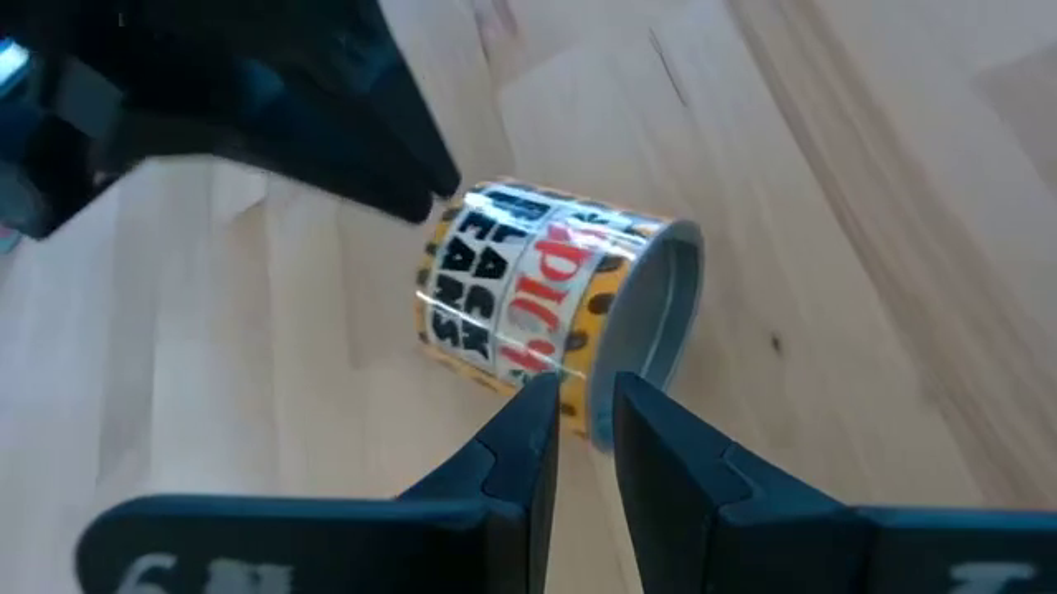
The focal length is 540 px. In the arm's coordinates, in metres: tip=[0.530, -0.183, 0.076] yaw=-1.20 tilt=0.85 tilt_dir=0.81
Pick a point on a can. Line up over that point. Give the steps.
Can: at (559, 279)
Going straight down, the gripper lands at: (600, 405)
Error right in the picture ≈ -0.005 m
Error up in the picture ≈ 0.028 m
Picture right, in the arm's axes = (cos(yaw), sin(yaw)) = (cos(-1.20), sin(-1.20)) = (0.362, -0.932)
Picture up, in the arm's axes = (-sin(yaw), cos(yaw)) = (0.932, 0.362)
Move = error right * picture right + error up * picture up = -0.005 * (0.362, -0.932) + 0.028 * (0.932, 0.362) = (0.024, 0.015) m
Target = tip + move = (0.530, -0.183) + (0.024, 0.015) = (0.554, -0.168) m
Length of the move = sqrt(0.024^2 + 0.015^2) = 0.028 m
Lined up before the move (within 0.02 m)? 0.028 >= 0.02, so no
